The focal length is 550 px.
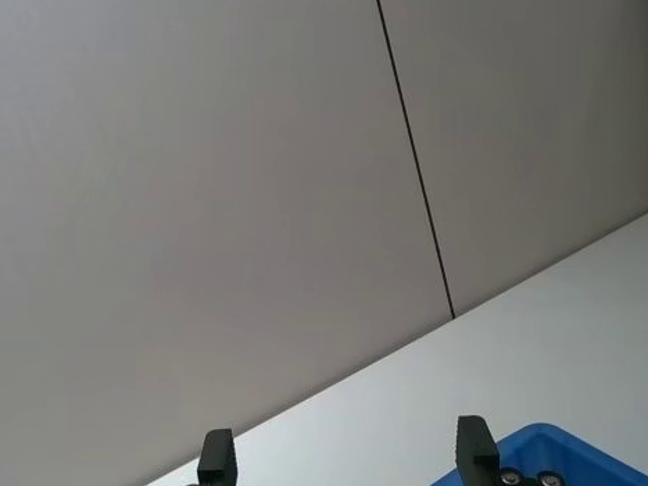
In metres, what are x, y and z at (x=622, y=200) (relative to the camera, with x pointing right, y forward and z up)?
(0.422, 0.777, 0.060)

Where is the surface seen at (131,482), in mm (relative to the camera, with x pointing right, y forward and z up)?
(-181, 502, -225)

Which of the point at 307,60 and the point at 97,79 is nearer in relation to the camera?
the point at 97,79

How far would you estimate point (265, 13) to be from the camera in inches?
20.22

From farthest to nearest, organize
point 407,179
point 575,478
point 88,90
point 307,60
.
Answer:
point 407,179, point 307,60, point 88,90, point 575,478

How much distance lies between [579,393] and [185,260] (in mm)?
368

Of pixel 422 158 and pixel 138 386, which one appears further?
pixel 422 158

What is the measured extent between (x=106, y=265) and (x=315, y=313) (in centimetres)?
21.5

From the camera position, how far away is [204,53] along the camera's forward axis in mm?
492

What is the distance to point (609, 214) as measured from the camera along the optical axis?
30.31 inches

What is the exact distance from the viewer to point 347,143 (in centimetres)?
56.7

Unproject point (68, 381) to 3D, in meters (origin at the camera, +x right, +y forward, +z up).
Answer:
(-0.222, 0.466, -0.120)

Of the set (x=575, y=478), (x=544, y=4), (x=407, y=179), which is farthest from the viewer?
(x=544, y=4)

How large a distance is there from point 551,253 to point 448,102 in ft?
0.856

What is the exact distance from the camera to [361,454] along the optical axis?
18.37 inches

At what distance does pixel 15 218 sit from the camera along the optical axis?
43.6cm

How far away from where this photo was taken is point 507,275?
69.8cm

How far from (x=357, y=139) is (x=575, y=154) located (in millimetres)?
330

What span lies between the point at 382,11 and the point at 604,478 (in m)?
0.466

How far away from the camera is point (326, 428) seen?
0.516 meters

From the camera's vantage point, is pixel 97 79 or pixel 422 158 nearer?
pixel 97 79

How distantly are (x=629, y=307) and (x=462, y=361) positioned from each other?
0.189 m

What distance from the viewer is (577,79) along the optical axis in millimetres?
702
